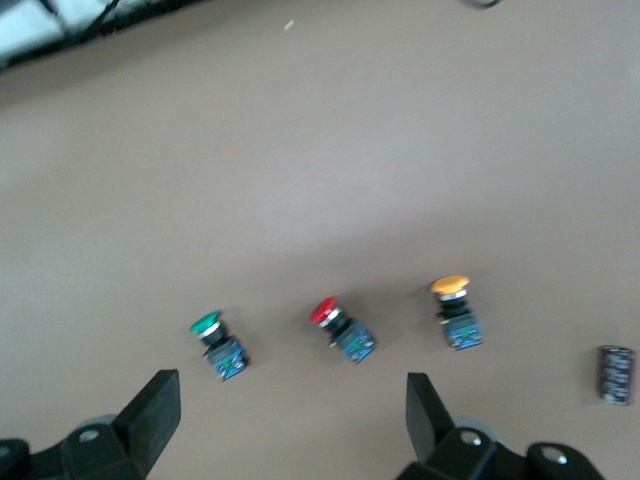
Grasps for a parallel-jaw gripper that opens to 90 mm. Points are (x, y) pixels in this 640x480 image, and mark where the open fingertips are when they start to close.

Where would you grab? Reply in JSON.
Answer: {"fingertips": [[325, 346], [359, 310]]}

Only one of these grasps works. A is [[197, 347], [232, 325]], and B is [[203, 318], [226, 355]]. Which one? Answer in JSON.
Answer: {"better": "A", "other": "finger_hits_object"}

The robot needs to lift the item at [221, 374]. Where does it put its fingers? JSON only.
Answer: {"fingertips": [[201, 355], [239, 331]]}

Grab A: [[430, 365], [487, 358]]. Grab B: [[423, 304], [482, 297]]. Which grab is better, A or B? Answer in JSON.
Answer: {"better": "B", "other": "misses"}

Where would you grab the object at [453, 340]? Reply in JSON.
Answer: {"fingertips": [[427, 317], [477, 305]]}

